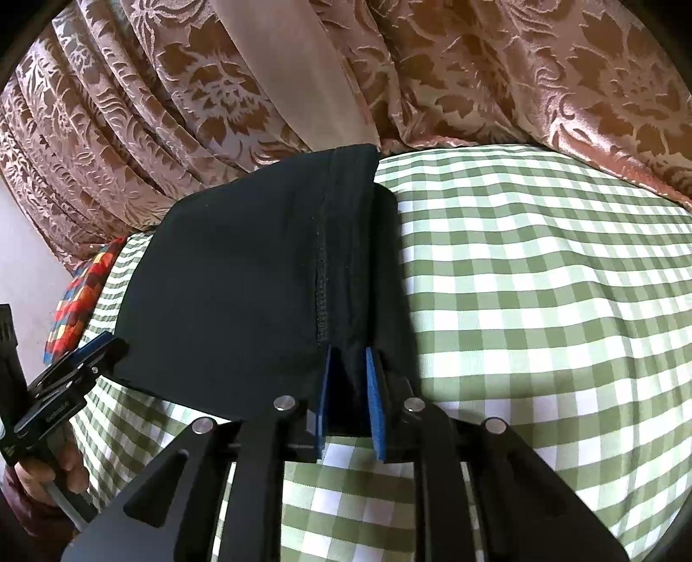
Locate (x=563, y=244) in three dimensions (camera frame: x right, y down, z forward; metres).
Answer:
(0.169, -0.035, 0.151)

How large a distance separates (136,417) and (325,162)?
29.7 cm

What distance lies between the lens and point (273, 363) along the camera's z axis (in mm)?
132

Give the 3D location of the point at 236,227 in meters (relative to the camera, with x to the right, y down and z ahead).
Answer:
(-0.083, -0.048, 0.185)

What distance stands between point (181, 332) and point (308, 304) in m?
0.102

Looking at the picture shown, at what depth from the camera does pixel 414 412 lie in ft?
0.237

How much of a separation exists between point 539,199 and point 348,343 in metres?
0.211

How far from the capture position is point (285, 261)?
0.514 feet

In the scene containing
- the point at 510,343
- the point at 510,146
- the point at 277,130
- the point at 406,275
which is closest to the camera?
the point at 510,343

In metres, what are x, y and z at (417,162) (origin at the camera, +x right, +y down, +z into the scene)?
(0.080, -0.143, 0.266)

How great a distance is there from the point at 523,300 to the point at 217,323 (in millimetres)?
196

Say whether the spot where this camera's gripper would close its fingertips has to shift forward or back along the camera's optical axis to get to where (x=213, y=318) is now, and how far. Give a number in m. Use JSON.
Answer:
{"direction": "forward", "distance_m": 0.027}

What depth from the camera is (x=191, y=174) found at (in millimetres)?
350

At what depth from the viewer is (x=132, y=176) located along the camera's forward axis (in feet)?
1.096

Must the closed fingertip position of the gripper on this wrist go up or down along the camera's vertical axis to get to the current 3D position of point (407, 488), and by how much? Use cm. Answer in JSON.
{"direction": "down", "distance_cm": 6.2}

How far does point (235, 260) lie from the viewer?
0.171m

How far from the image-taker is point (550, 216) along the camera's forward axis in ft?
0.553

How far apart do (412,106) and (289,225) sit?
229mm

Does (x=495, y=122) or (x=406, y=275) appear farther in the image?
(x=495, y=122)

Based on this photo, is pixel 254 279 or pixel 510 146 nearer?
pixel 254 279

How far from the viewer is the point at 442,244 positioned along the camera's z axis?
0.190m

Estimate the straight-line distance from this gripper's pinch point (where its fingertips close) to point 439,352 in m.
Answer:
0.054

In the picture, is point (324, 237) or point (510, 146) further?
point (510, 146)

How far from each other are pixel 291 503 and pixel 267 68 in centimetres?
37.2

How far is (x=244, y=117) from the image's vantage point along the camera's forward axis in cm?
27.4

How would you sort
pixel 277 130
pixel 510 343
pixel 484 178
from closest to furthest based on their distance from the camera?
1. pixel 510 343
2. pixel 484 178
3. pixel 277 130

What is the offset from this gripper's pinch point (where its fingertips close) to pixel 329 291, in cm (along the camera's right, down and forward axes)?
(-0.9, -3.6, 0.7)
